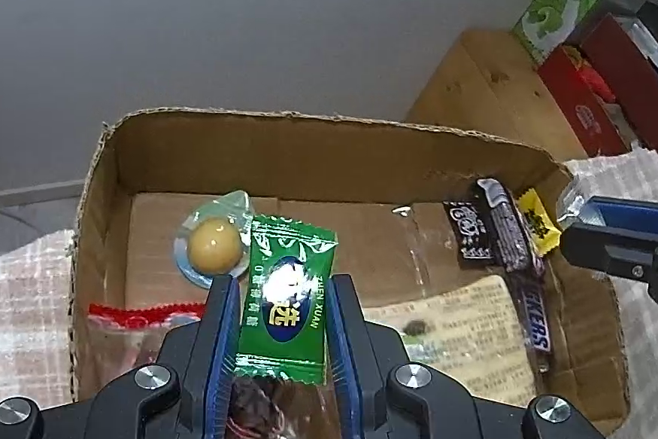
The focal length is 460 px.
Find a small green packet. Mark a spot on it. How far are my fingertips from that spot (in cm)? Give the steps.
Where the fingertips would meet: pixel (281, 290), depth: about 13.1 cm
Small green packet: pixel (280, 343), depth: about 11.5 cm
Forward = object depth - fingertip depth = 11.5 - 13.1 = -1.6 cm
Right of the fingertips: about 0.0 cm
Down from the fingertips: about 1.1 cm
Total distance = sqrt(forward^2 + right^2 + down^2) = sqrt((-1.6)^2 + 0.0^2 + 1.1^2) = 1.9 cm
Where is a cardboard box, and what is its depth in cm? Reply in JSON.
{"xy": [376, 183], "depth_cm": 24.8}
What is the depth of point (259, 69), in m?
0.763
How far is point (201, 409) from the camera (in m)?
0.072
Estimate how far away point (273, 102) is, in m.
0.854
